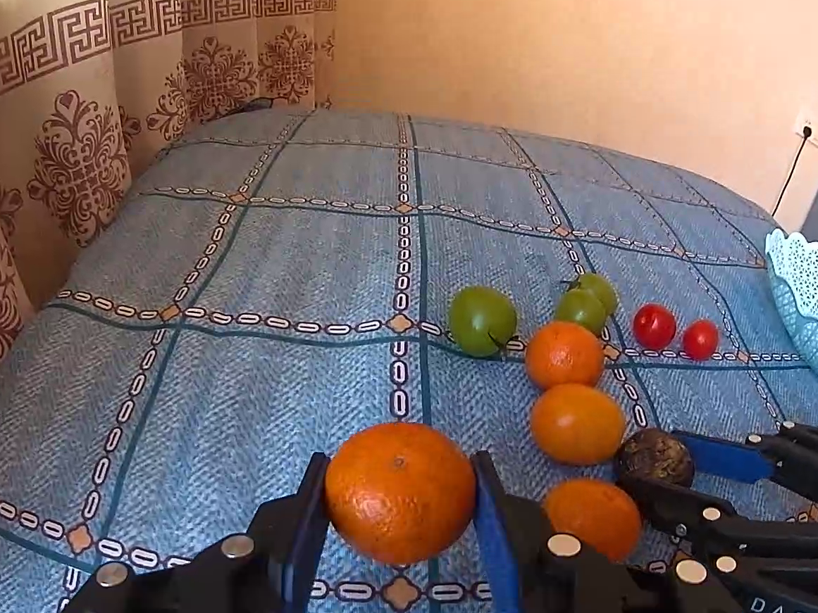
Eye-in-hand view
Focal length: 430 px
<question>Sweeping your gaze from the left side of the picture, which of the green fruit located at (481, 315) or the dark wrinkled fruit located at (653, 454) would you notice later?
A) the dark wrinkled fruit B) the green fruit</question>
<answer>A)</answer>
<question>Suppose the dark wrinkled fruit located at (653, 454) gets flicked horizontally so it crosses the whole picture before leaving. Does it go left or right?
A) right B) left</question>
<answer>B)</answer>
